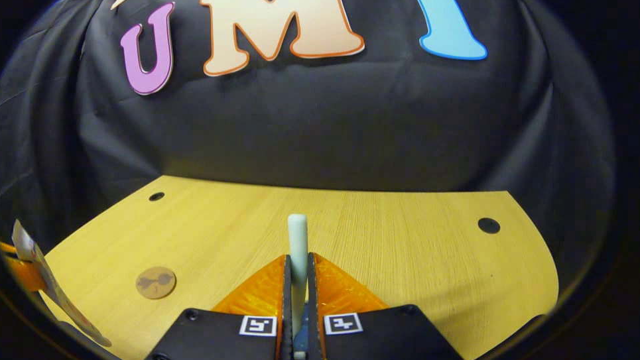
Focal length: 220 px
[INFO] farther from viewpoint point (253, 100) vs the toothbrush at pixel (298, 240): Point (253, 100).
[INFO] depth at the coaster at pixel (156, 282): 23.1 cm.
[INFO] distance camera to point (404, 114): 39.5 cm.
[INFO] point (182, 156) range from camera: 53.0 cm.
